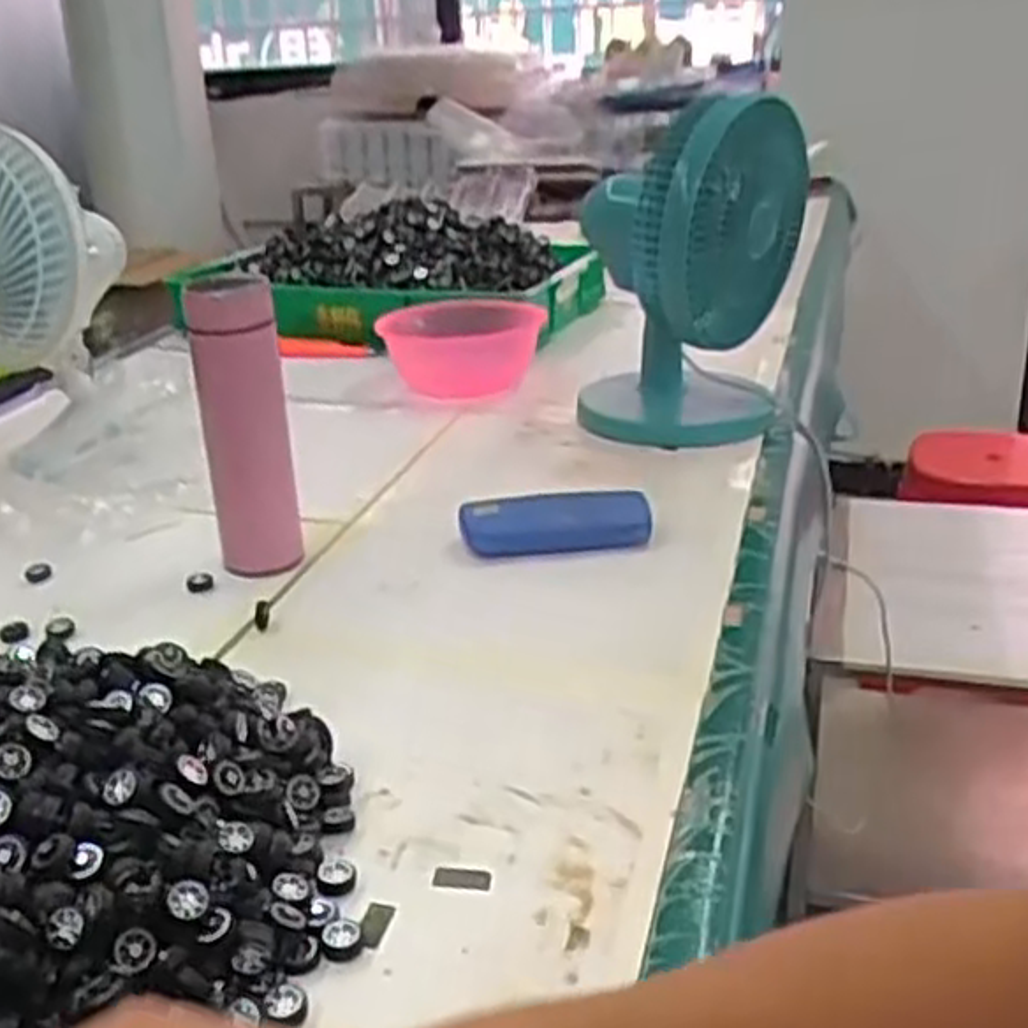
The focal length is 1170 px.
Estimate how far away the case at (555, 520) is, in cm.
92.6
